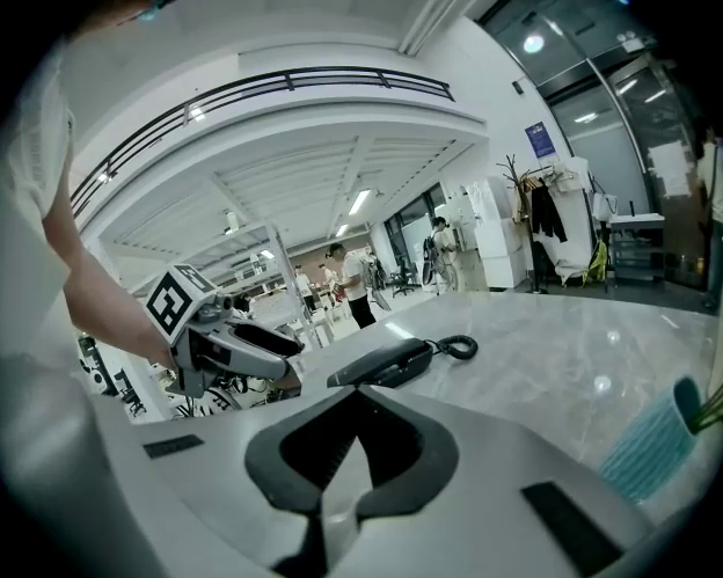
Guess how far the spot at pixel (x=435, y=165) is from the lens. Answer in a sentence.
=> The camera is separated from the spot at pixel (x=435, y=165) by 2.98 meters.
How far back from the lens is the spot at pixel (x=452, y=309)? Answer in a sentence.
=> The spot at pixel (x=452, y=309) lies at roughly 0.51 meters from the camera.
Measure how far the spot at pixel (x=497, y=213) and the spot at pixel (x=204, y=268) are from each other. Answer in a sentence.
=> Taking depth into account, the spot at pixel (x=497, y=213) and the spot at pixel (x=204, y=268) are 3.92 meters apart.
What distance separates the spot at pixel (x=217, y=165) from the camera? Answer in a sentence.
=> In camera coordinates, the spot at pixel (x=217, y=165) has a depth of 1.30 meters.
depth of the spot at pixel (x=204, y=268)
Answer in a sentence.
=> Looking through the camera, the spot at pixel (x=204, y=268) is about 1.63 meters away.
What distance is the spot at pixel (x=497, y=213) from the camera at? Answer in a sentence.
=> Measured from the camera, the spot at pixel (x=497, y=213) is 2.08 meters away.
